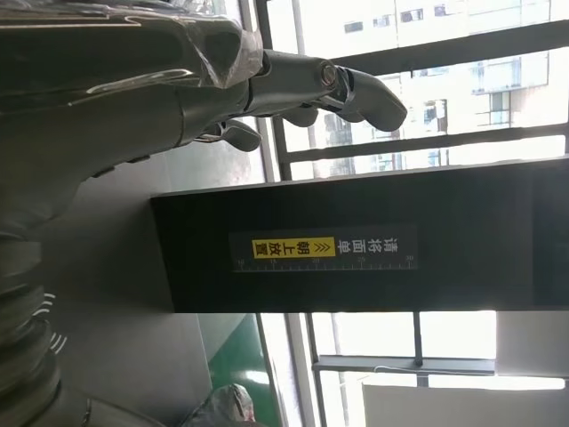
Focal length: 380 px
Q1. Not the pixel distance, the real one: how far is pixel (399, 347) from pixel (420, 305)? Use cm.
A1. ~313.0 centimeters

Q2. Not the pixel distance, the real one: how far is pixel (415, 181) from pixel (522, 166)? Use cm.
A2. ~9.0 centimeters

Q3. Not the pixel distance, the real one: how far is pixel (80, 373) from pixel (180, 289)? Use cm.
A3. ~14.6 centimeters

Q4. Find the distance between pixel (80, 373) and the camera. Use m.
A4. Looks like 0.331 meters.

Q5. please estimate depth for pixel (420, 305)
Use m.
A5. Approximately 0.369 meters.

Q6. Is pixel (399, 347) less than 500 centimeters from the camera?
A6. yes

